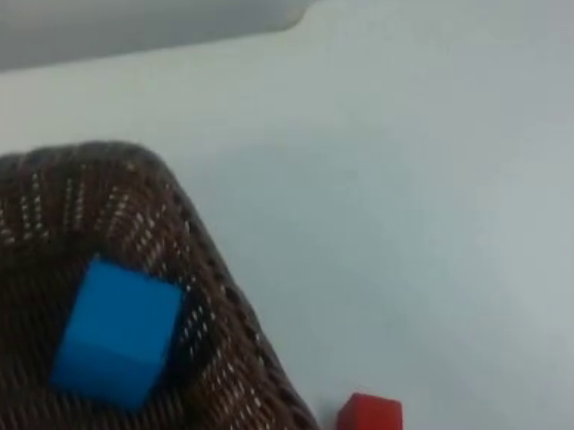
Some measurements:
sensor-to-big blue block at (117,333) distance: 43.4 cm
Distance (the red block at (370,427), the big blue block at (117,333)): 15.1 cm
nearest pick (the surface at (36,104), the surface at (126,260)): the surface at (126,260)
the surface at (471,327) to the surface at (126,260) dist: 23.3 cm
the red block at (370,427) range from camera: 49.2 cm
farthest of the surface at (179,189) and the surface at (471,327): the surface at (471,327)
